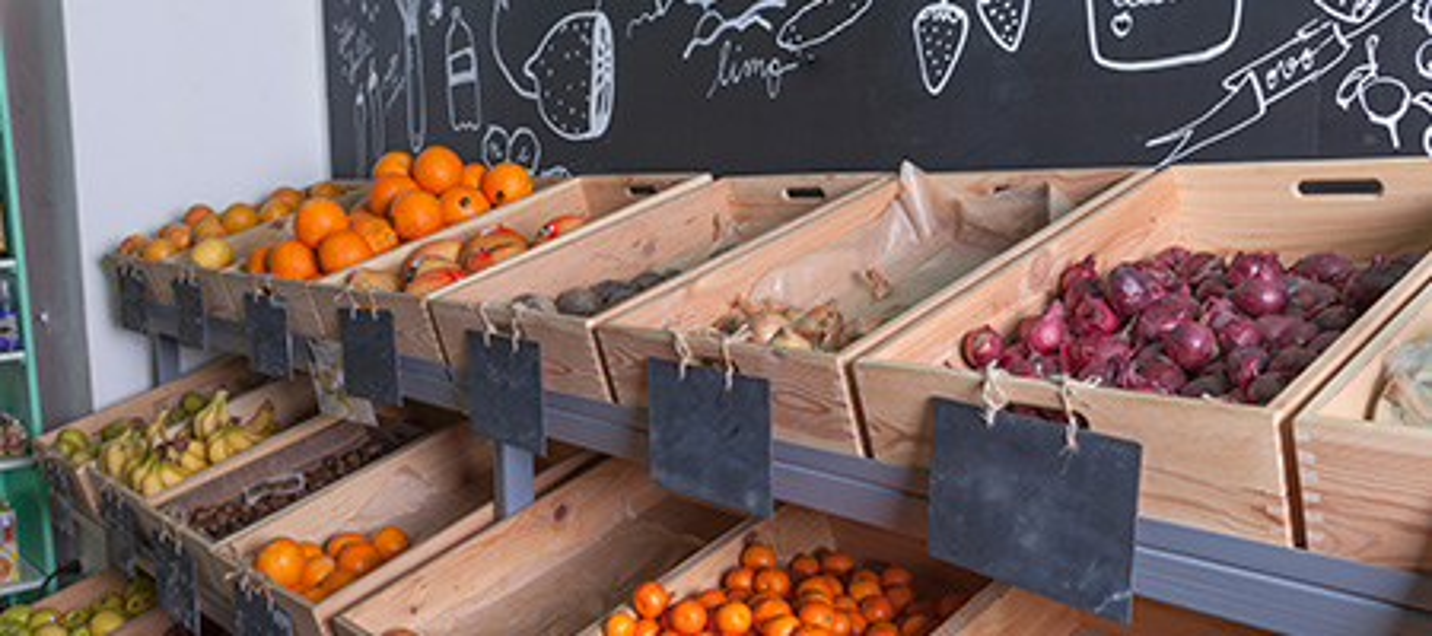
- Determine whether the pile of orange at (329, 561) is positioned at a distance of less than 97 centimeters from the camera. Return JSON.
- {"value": false}
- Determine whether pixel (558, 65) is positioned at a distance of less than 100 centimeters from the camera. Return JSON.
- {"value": false}
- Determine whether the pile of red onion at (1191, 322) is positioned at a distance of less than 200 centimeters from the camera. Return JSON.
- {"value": true}
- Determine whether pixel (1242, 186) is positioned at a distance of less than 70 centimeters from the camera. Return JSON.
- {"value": false}
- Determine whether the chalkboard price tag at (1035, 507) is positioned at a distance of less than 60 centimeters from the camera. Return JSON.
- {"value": false}
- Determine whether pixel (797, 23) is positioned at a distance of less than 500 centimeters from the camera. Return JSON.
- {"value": true}
